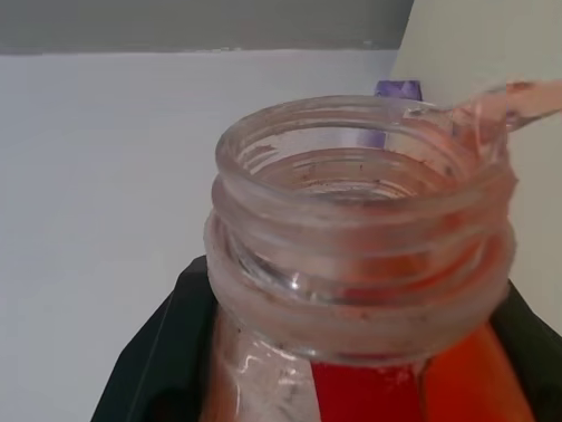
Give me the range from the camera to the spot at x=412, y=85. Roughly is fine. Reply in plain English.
The spot at x=412, y=85 sits about 596 mm away.
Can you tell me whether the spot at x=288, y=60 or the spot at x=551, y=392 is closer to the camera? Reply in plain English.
The spot at x=551, y=392, it seems.
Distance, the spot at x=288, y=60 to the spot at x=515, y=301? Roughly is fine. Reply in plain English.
They're about 807 mm apart.
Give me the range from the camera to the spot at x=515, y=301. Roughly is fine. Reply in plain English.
That's 74 mm.
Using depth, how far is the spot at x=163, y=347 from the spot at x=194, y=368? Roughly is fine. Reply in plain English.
It's about 6 mm.
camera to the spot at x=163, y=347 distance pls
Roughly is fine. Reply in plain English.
Maybe 65 mm.
